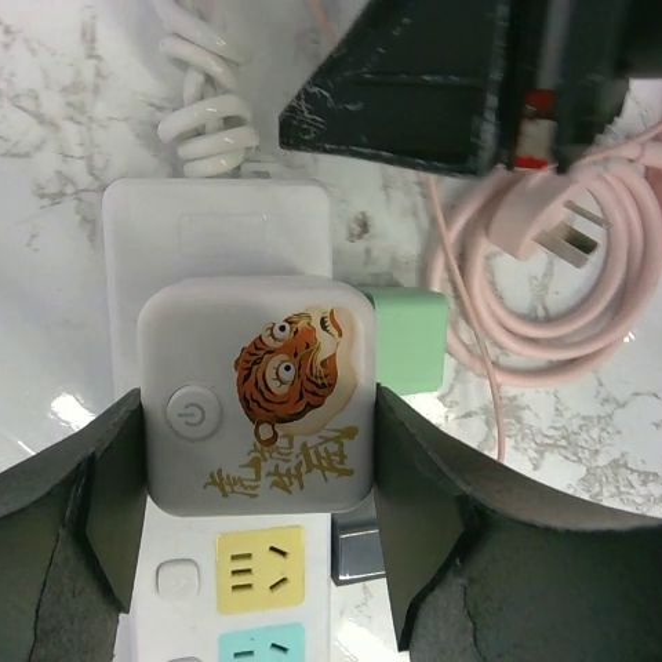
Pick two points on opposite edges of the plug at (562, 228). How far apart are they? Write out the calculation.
True size ≈ 4.3 cm
Endpoints: (505, 195), (596, 248)
Apparent size = √((596 − 505)² + (248 − 195)²) = 105 px
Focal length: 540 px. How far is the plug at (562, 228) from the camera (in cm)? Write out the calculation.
Depth = focal length × true size ÷ apparent size = 540 × 4.3 ÷ 105 = 22.1 cm
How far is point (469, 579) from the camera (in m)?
0.077
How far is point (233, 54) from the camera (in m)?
0.205
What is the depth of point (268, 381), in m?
0.126
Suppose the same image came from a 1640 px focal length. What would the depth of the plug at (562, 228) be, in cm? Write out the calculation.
Depth = focal length × true size ÷ apparent size = 1640 × 4.3 ÷ 105 = 67.2 cm
